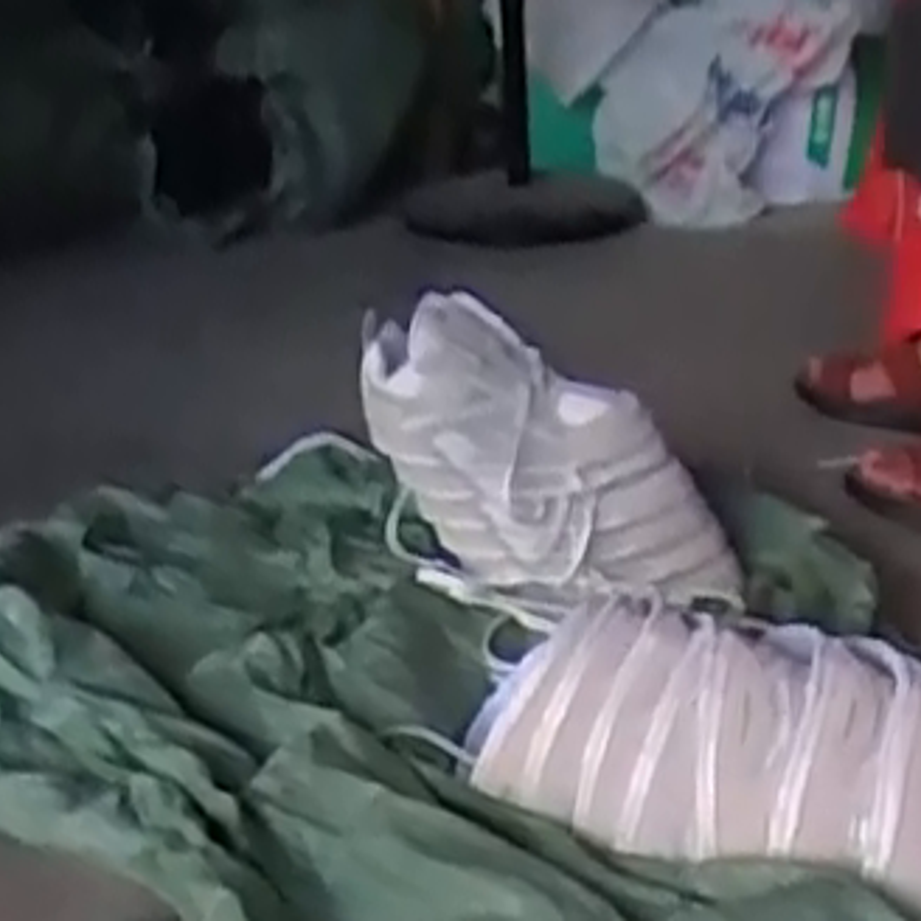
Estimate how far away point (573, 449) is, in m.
1.259
